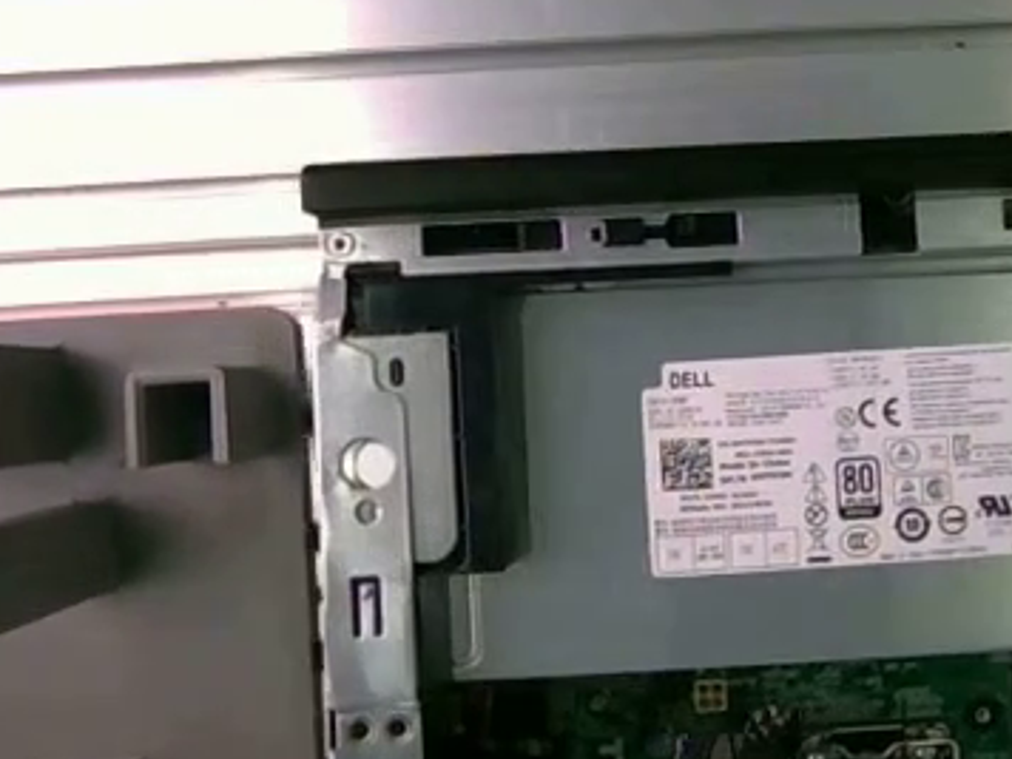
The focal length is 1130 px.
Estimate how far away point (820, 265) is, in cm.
22.3
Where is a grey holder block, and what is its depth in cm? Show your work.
Pixel: (214, 410)
Edge pixels: (127, 419), (272, 414)
Size in pixels = √((272 − 127)² + (419 − 414)²) = 145 px
Actual size ≈ 4.4 cm
Distance from the camera = focal length × actual size ÷ size in pixels = 1130 × 4.4 ÷ 145 = 34.3 cm
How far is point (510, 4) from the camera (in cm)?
38.4
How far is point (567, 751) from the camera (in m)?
0.360
